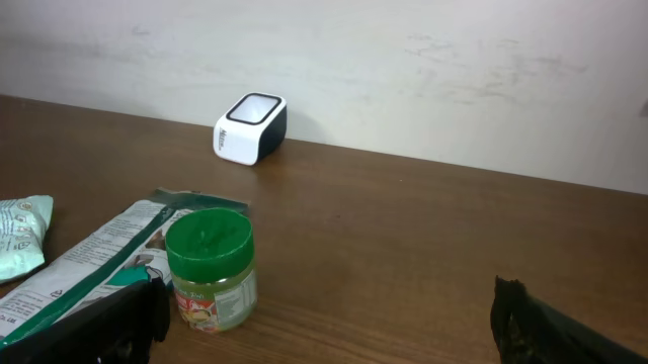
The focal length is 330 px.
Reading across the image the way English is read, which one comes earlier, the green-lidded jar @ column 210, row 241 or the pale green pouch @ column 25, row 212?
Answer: The pale green pouch.
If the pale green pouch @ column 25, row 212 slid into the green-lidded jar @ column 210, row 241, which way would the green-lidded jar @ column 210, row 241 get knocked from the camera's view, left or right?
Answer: Right.
